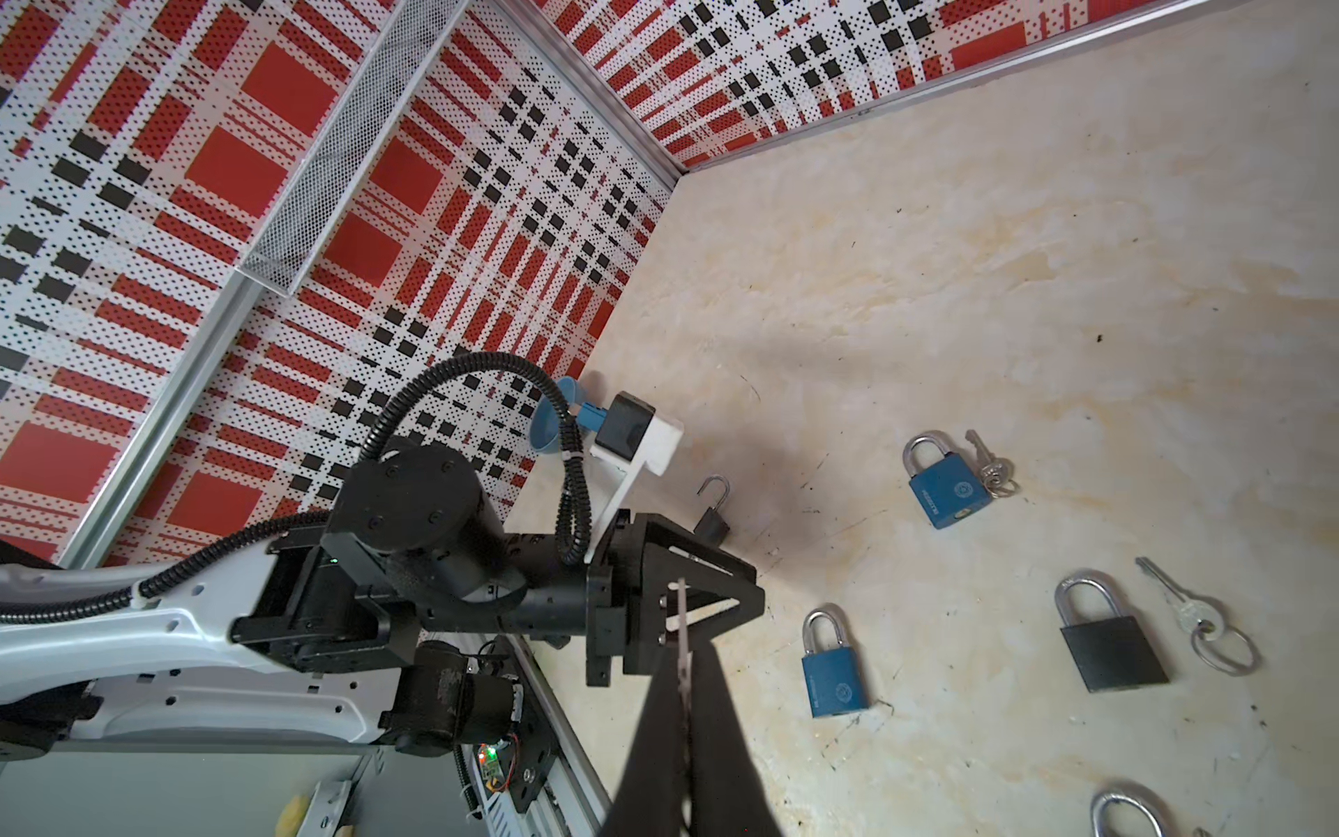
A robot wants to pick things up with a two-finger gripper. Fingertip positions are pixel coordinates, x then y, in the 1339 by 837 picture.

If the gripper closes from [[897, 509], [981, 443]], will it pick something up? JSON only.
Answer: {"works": true}

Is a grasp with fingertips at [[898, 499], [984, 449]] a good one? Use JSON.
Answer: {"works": true}

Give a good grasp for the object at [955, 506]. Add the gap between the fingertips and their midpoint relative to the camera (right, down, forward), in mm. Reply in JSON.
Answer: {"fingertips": [[900, 498], [981, 451]], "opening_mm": 59, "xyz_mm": [181, 43, 325]}

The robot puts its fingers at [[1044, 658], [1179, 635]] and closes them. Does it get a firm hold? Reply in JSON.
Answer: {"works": true}

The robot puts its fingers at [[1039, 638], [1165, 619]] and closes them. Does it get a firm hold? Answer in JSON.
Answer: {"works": true}

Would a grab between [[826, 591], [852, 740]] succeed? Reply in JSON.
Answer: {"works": true}

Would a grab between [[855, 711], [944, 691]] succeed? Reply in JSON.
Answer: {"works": false, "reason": "finger_hits_object"}

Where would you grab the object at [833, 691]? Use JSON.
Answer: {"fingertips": [[797, 668], [872, 651]]}

